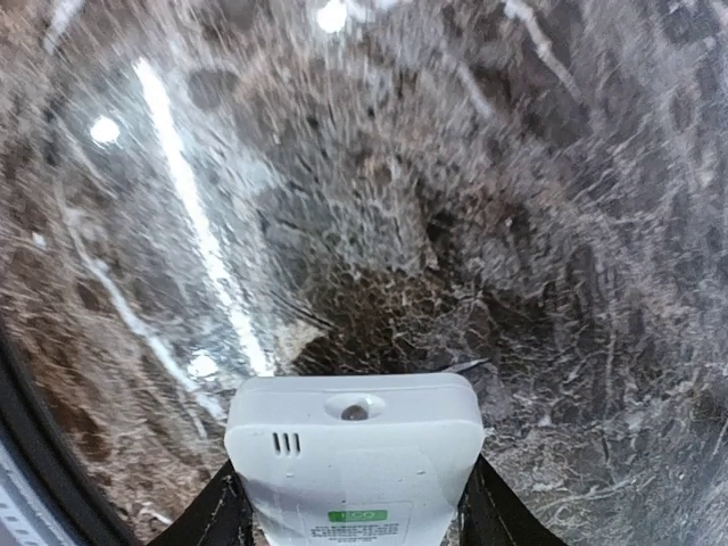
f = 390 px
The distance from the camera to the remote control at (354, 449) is 7.1 cm.
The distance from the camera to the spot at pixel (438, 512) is 8.4 cm.
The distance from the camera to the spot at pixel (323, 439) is 7.0 cm.
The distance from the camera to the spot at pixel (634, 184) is 11.4 cm.
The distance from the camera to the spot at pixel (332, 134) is 11.1 cm.
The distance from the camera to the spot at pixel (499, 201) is 11.5 cm.
